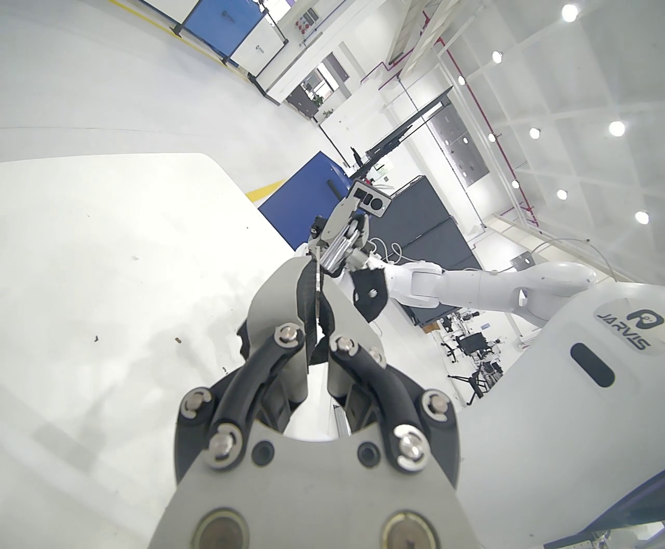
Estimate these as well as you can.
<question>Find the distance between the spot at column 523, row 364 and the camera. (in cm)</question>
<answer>38.0 cm</answer>
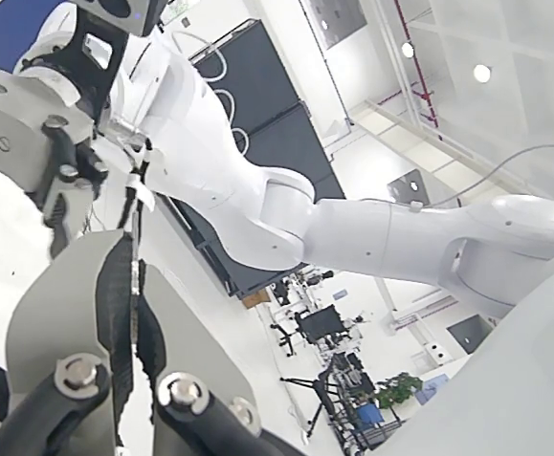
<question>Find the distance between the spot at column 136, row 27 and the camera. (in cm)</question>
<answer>22.0 cm</answer>
